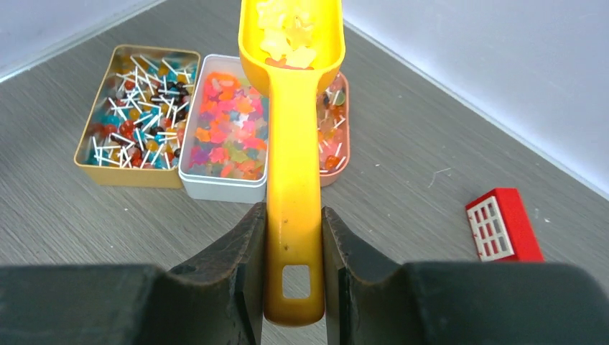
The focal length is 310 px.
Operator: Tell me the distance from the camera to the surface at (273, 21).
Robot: About 0.188 metres from the camera.
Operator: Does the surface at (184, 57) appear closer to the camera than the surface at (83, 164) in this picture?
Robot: no
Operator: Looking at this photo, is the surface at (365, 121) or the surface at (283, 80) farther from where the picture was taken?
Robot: It's the surface at (365, 121).
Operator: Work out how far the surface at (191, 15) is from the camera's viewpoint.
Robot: 0.540 metres.
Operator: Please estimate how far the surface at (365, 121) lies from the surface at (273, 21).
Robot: About 0.320 metres apart.
